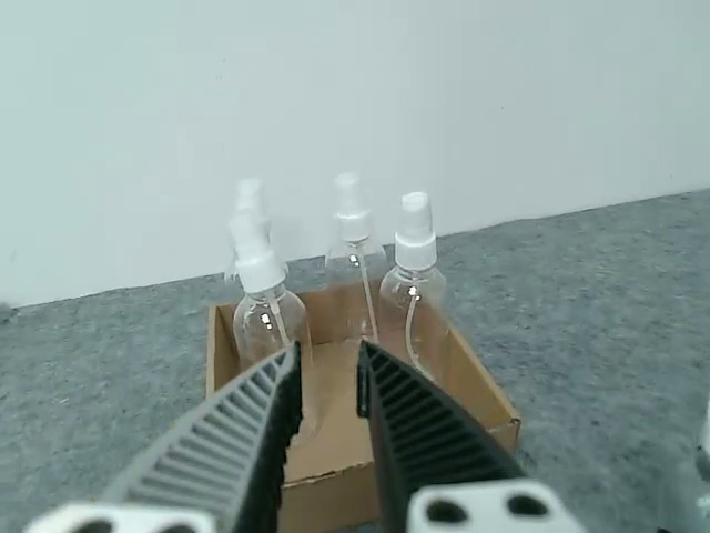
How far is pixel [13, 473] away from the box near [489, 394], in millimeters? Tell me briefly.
Straight-line distance, pixel [13, 473] to the box near [489, 394]: 319 mm.
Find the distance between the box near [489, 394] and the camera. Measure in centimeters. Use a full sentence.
From where the picture was taken, the box near [489, 394] is about 30.6 cm away.
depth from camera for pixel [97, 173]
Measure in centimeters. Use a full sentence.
Relative to the camera, pixel [97, 173] sits at a depth of 46.7 cm.
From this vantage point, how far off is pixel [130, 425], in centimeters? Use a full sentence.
The camera is separated from pixel [130, 425] by 36.6 cm.
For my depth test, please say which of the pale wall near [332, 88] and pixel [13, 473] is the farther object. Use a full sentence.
Comparing the pale wall near [332, 88] with pixel [13, 473], the object at greater depth is the pale wall near [332, 88].
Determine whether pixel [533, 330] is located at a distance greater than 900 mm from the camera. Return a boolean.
false
